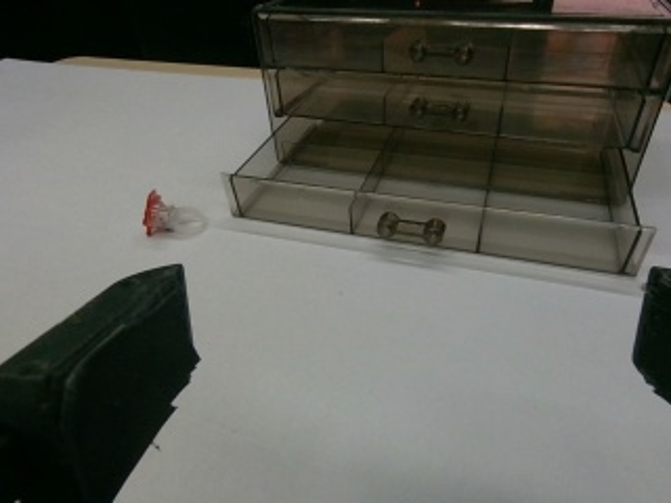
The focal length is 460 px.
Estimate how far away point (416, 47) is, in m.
0.260
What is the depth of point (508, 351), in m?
0.195
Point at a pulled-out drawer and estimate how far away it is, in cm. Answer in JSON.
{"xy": [430, 206], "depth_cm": 22.8}
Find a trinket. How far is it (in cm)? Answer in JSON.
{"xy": [162, 214], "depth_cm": 26.9}
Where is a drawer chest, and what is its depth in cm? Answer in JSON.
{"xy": [466, 95], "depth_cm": 26.6}
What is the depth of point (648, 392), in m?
0.177
